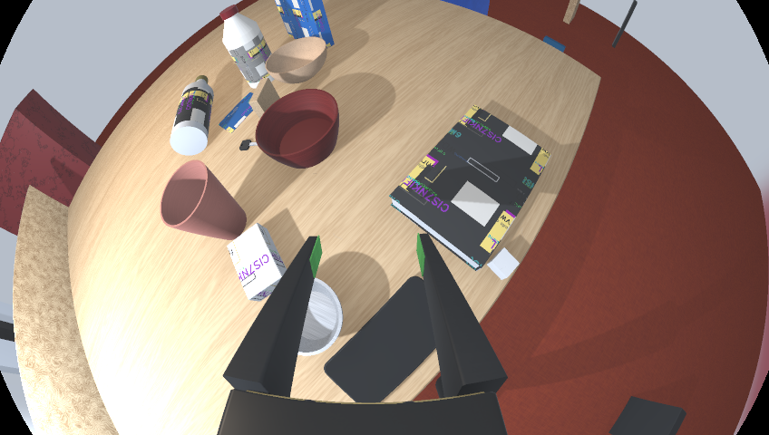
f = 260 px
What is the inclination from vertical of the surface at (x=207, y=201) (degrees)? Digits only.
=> 6
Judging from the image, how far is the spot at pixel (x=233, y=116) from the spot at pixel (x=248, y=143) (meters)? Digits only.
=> 0.10
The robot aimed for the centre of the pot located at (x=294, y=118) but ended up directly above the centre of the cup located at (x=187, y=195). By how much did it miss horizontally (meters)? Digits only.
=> 0.15
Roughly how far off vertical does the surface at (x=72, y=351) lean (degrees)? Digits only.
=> 0
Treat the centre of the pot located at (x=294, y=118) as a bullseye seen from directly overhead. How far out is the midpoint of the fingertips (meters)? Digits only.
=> 0.19
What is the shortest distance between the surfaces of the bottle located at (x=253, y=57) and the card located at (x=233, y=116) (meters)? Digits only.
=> 0.01
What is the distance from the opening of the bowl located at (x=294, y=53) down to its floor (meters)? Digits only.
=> 0.05
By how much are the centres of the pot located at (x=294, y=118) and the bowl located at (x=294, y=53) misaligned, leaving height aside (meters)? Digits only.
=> 0.17
